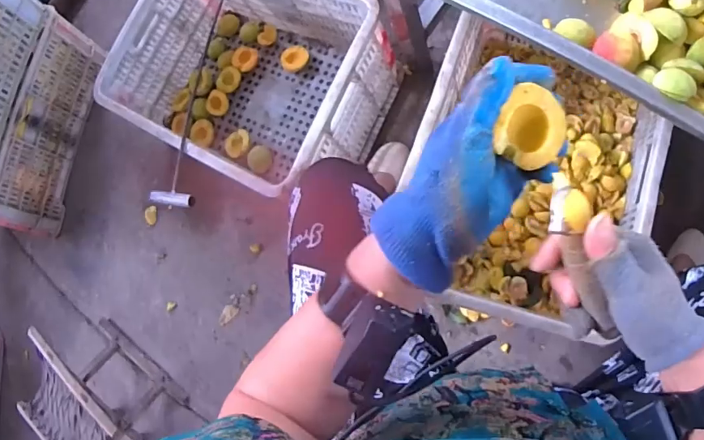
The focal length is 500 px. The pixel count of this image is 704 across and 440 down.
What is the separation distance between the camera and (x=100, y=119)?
1.14 m

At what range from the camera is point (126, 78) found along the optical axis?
91.5cm

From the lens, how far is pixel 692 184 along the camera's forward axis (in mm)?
806

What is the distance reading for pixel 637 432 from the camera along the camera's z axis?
0.28 m

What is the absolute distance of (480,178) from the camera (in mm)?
297

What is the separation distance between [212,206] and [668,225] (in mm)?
942

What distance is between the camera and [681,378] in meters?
0.28

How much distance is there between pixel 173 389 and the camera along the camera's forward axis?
1.00m

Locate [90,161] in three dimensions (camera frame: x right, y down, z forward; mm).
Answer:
(-683, -125, 1142)

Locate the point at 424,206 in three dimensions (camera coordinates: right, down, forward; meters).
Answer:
(0.044, -0.008, 0.302)

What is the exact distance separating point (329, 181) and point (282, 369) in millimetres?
226

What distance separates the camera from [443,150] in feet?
0.97

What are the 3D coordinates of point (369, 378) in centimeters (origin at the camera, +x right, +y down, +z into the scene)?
(0.7, 10.2, 31.3)

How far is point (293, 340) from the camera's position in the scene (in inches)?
14.20
